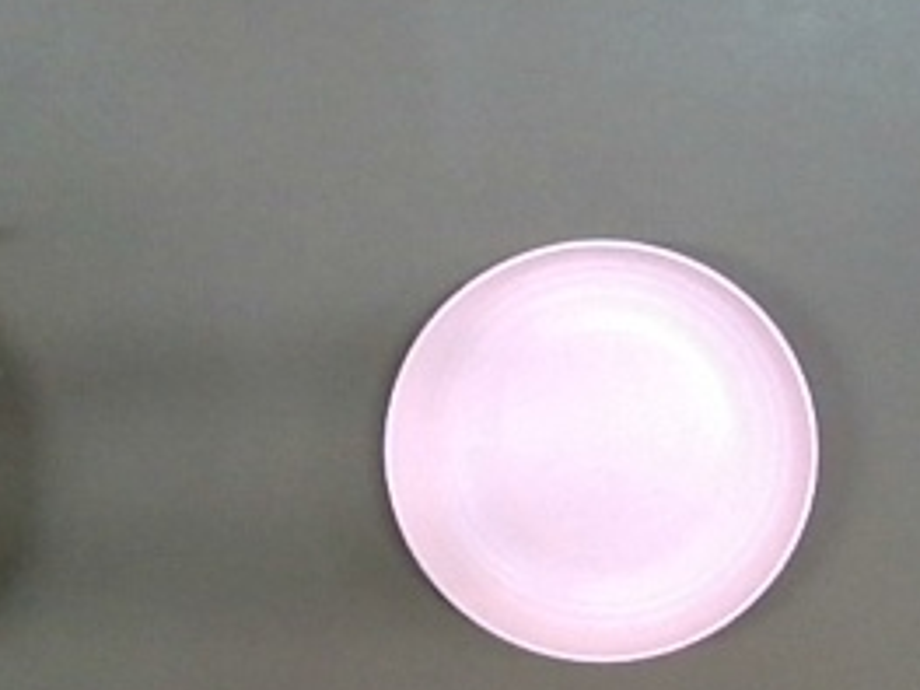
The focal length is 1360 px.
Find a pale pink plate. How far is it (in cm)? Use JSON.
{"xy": [599, 450], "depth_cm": 63.2}
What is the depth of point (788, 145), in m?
0.619
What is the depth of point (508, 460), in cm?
63.1
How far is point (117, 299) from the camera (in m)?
0.628
